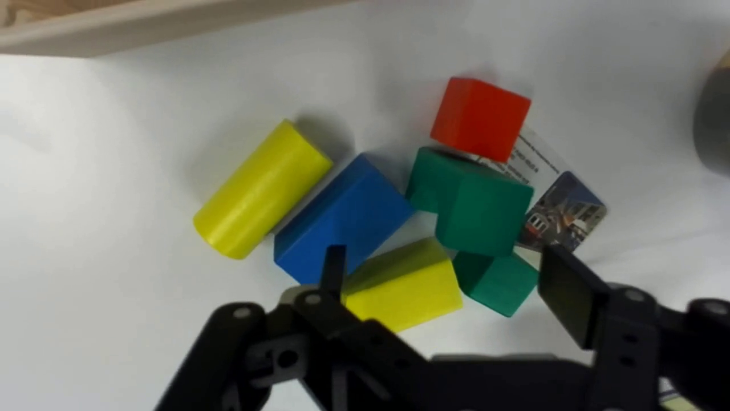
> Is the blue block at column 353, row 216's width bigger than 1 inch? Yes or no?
Yes
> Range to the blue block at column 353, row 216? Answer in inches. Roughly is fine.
The blue block at column 353, row 216 sits about 7 inches away.
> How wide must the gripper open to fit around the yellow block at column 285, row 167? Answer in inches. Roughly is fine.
1 inch wide.
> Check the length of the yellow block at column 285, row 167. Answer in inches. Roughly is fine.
Roughly 2 inches at its longest.
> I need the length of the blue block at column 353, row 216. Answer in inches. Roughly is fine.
Looks like 2 inches.
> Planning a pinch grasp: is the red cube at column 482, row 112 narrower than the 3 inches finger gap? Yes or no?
Yes
